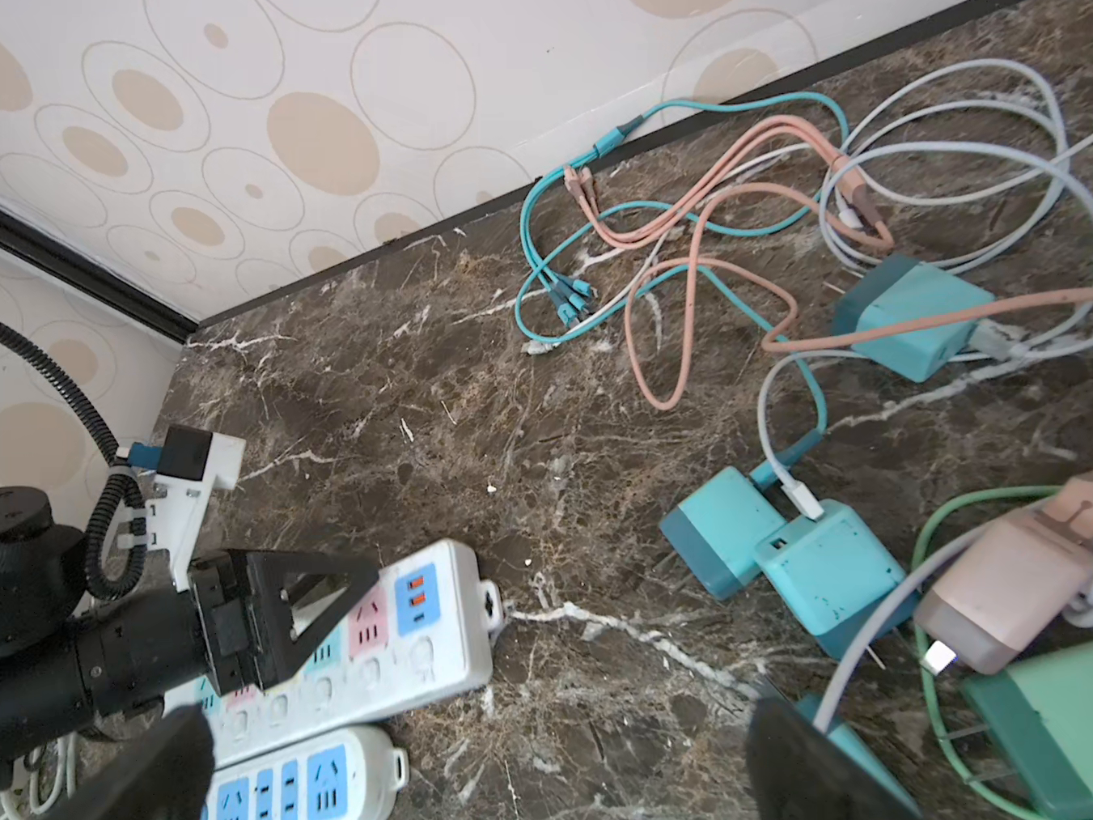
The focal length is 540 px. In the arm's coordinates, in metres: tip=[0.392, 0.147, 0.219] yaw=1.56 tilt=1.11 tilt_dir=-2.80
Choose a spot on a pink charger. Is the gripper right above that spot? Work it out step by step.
Pink charger: at (1016, 603)
Spot straight below the gripper: (738, 743)
Gap right in the image ~ 0.104 m
Gap up in the image ~ 0.034 m
Image right, in the arm's axes = (cos(yaw), sin(yaw)) = (cos(1.56), sin(1.56)) = (0.011, 1.000)
Image up, in the arm's axes = (-sin(yaw), cos(yaw)) = (-1.000, 0.011)
Move = gap right * image right + gap up * image up = 0.104 * (0.011, 1.000) + 0.034 * (-1.000, 0.011) = (-0.033, 0.104) m
Goal = tip + move = (0.392, 0.147) + (-0.033, 0.104) = (0.359, 0.251) m
Length of the move = sqrt((-0.033)**2 + 0.104**2) = 0.109 m
Lined up (within 0.02 m)? 0.109 >= 0.02, so no
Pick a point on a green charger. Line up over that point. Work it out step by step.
Green charger: at (1090, 720)
Spot straight below the gripper: (738, 743)
Gap right in the image ~ 0.112 m
Gap up in the image ~ 0.003 m
Image right, in the arm's axes = (cos(yaw), sin(yaw)) = (cos(1.56), sin(1.56)) = (0.011, 1.000)
Image up, in the arm's axes = (-sin(yaw), cos(yaw)) = (-1.000, 0.011)
Move = gap right * image right + gap up * image up = 0.112 * (0.011, 1.000) + 0.003 * (-1.000, 0.011) = (-0.002, 0.112) m
Goal = tip + move = (0.392, 0.147) + (-0.002, 0.112) = (0.390, 0.259) m
Length of the move = sqrt((-0.002)**2 + 0.112**2) = 0.112 m
Lined up to begin with (within 0.02 m)? 0.112 >= 0.02, so no
